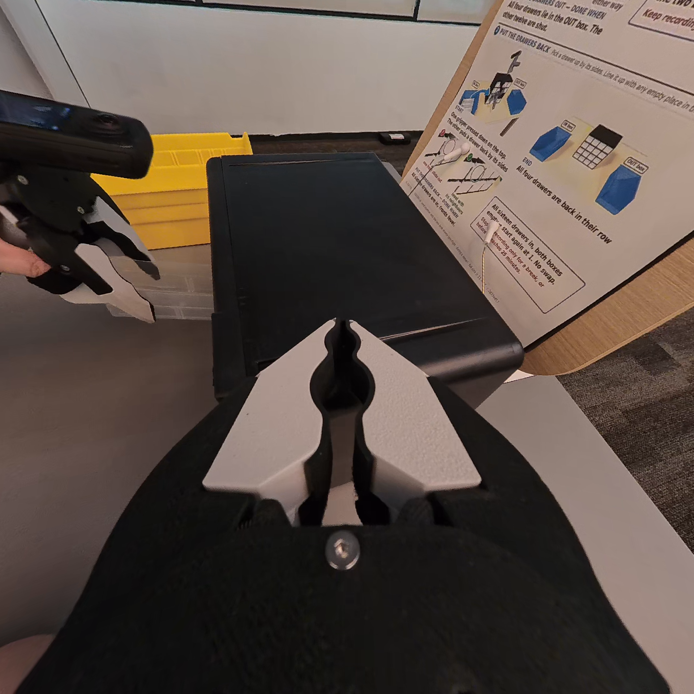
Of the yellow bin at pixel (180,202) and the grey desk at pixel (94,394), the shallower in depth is the grey desk.
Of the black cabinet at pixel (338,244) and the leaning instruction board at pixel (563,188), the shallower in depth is the black cabinet.
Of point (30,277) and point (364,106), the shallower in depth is point (30,277).
